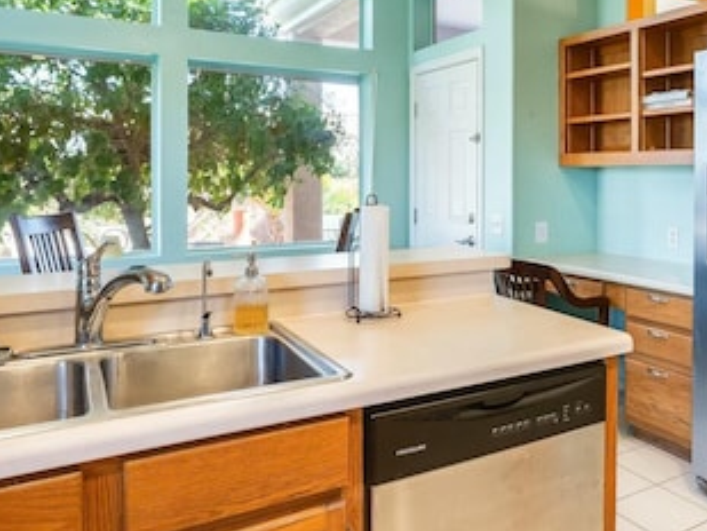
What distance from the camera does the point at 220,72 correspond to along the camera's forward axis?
466 centimetres

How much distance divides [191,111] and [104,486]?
3675 mm

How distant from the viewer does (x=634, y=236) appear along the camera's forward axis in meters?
3.73

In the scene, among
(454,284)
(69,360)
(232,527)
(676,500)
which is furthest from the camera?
(676,500)

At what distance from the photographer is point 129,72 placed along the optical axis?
446 centimetres

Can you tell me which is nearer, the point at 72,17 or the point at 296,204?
the point at 72,17

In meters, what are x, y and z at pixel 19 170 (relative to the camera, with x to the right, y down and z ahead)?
(-1.95, -0.61, 4.34)

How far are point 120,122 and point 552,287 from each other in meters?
3.01

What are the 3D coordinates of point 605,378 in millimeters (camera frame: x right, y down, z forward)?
(648, 290, 1608)

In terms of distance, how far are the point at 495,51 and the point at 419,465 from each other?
3042mm

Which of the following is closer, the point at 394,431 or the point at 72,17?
the point at 394,431

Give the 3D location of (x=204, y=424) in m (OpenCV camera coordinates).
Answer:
(-0.24, 0.27, 1.26)

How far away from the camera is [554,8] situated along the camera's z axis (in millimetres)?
3728

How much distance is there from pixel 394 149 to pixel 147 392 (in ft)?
11.6

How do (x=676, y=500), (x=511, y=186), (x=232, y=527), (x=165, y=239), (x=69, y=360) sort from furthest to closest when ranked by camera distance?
(x=165, y=239) > (x=511, y=186) > (x=676, y=500) > (x=69, y=360) > (x=232, y=527)

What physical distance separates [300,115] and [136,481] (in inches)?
156

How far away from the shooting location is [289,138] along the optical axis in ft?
16.1

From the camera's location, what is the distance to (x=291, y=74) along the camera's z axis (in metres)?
4.83

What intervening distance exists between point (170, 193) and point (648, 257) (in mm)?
3071

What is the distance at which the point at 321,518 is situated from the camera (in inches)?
54.6

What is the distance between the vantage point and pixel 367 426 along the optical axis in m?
1.40

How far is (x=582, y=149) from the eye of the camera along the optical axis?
3.89 m

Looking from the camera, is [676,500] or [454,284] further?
[676,500]
